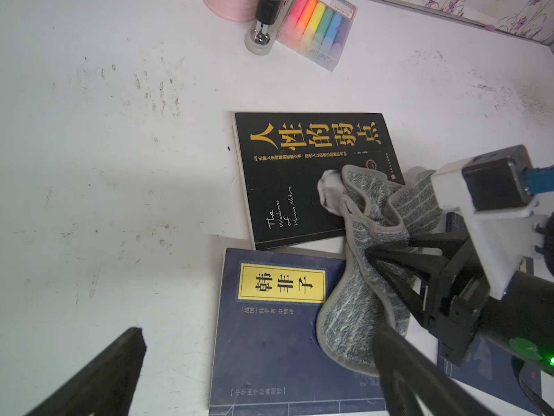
Is the grey cloth seen at (x=348, y=324) left or right of the robot hand? Reply in plain English.
Right, as far as I can tell.
How far across, left or right, is the stapler seen at (x=264, y=22) from the jaws, in m? Reply in plain English.
Approximately 0.006 m right.
Estimate how far from the lens the grey cloth seen at (x=348, y=324) is. (in m) Reply in plain English.
Approximately 0.236 m.
Suppose you drive the end effector forward by 0.15 m. Would you still come up short of the stapler seen at (x=264, y=22)? (Y/N)
Y
